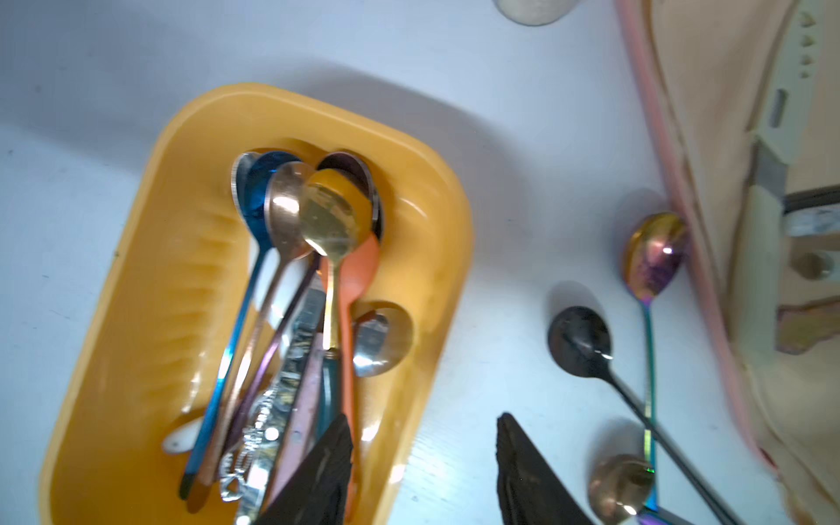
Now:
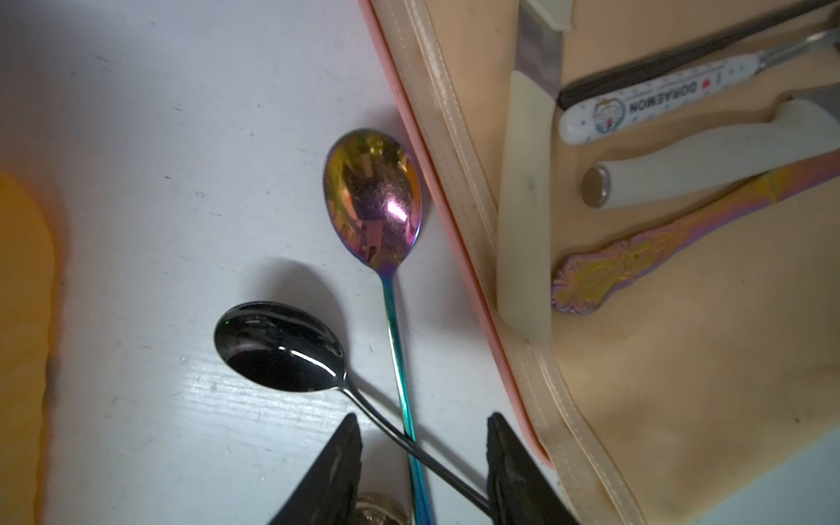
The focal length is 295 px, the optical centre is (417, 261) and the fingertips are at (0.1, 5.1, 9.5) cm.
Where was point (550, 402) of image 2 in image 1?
[760, 416]
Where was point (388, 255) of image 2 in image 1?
[649, 291]
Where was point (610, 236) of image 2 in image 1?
[812, 302]
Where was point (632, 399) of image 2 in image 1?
[830, 426]
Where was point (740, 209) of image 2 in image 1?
out of view
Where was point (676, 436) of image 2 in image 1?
out of view
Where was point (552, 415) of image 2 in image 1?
[762, 426]
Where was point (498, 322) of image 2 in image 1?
[728, 350]
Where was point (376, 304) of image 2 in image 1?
[634, 323]
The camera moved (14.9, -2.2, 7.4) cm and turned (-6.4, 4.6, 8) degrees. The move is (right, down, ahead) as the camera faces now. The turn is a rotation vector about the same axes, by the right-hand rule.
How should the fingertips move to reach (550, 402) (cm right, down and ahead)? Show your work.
Same point in image 1: (760, 416)
Lens distortion: small
Without the rotation = (760, 416) rotated by (6.4, -4.6, -8) degrees = (711, 325)
Shift in x = 711 - 550 = 161 px
Pixels from centre = 711 - 417 = 294 px
Depth = (focal length * move right - pixels from centre * move ahead) / shift = (295 * 14.9 - 294 * 7.4) / 161 = (4395.5 - 2175.6) / 161 = 2219.9 / 161 = 13.8 cm
Right of the camera ~ 6.2 cm
Down from the camera ~ 6.2 cm
Offset = (right, down, depth) - fingertips = (6.2, 6.2, 13.8) - (0.1, 5.1, 9.5) = (6.1, 1.1, 4.3) cm
Between the fingers? no
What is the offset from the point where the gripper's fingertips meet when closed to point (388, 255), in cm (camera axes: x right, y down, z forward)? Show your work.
Same point in image 1: (649, 291)
Lens distortion: small
Without the rotation = (649, 291) rotated by (6.4, -4.6, -8) degrees = (613, 228)
Shift in x = 613 - 388 = 225 px
Pixels from centre = 613 - 417 = 196 px
Depth = (focal length * move right - pixels from centre * move ahead) / shift = (295 * 14.9 - 196 * 7.4) / 225 = (4395.5 - 1450.4) / 225 = 2945.1 / 225 = 13.1 cm
Right of the camera = (x - centre x) * depth / focal length = (388 - 417) * 13.1 / 295 = -1.3 cm
Down from the camera = (y - centre y) * depth / focal length = (255 - 261) * 13.1 / 295 = -0.3 cm
Offset = (right, down, depth) - fingertips = (-1.3, -0.3, 13.1) - (0.1, 5.1, 9.5) = (-1.4, -5.4, 3.6) cm
Between the fingers? no
